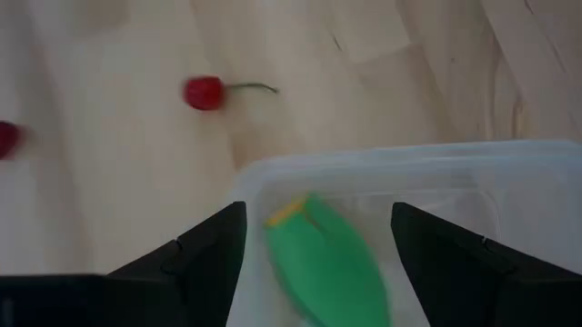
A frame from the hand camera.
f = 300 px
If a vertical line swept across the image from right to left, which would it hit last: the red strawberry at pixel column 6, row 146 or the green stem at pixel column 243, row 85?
the red strawberry
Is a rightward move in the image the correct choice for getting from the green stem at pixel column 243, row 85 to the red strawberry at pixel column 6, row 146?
no
